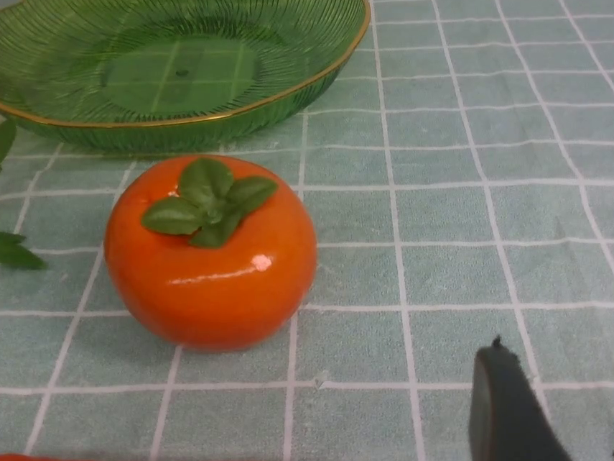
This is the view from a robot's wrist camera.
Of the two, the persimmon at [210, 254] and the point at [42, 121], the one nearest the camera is the persimmon at [210, 254].
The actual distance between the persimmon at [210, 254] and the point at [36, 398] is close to 9.8cm.
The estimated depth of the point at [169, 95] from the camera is 43.3cm.
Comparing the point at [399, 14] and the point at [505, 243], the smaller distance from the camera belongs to the point at [505, 243].
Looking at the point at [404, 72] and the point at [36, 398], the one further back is the point at [404, 72].
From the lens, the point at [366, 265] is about 30.9cm away.
